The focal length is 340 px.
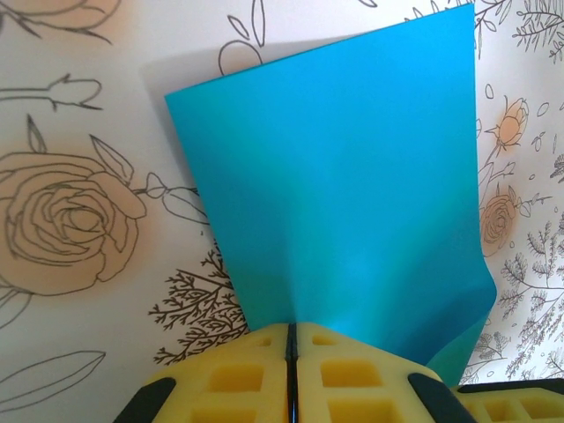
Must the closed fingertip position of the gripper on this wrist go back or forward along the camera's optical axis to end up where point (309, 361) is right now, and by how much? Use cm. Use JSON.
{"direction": "back", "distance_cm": 2.5}

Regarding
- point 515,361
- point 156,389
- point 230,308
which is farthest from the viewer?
point 515,361

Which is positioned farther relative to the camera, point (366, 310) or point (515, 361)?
point (515, 361)

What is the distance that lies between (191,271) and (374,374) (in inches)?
1.69

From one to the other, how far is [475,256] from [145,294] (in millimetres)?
123

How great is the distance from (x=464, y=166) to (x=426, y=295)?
0.05 m

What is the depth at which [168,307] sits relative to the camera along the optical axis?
0.243 ft

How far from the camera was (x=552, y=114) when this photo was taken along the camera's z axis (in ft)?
0.46

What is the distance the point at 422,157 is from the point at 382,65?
0.03 metres

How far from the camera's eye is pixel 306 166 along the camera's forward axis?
8.2 cm

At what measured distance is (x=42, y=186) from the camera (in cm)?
5.7

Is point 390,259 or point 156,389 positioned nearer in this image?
point 156,389

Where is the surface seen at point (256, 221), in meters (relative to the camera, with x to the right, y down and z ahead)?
(-0.006, 0.002, 0.079)

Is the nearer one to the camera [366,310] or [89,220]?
[89,220]

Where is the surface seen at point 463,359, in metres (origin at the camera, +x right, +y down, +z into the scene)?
(0.079, 0.065, 0.151)

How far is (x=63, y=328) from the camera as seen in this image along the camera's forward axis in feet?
0.21

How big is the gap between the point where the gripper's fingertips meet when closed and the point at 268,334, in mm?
15

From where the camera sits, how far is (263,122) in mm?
73

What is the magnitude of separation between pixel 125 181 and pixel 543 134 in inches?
6.22

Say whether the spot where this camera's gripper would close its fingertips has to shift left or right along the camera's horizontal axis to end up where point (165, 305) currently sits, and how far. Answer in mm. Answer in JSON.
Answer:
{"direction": "left", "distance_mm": 28}

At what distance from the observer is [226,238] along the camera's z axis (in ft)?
0.25

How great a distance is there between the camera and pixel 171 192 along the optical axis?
0.07 metres

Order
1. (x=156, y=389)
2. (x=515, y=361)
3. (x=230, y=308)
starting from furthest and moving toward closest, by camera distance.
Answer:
(x=515, y=361)
(x=230, y=308)
(x=156, y=389)

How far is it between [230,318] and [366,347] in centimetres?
3.2

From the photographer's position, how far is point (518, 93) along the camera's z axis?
0.12 m

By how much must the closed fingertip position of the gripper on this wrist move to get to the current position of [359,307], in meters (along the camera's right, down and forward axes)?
(0.021, -0.005, 0.012)

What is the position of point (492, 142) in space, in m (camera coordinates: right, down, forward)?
(0.074, -0.025, 0.122)
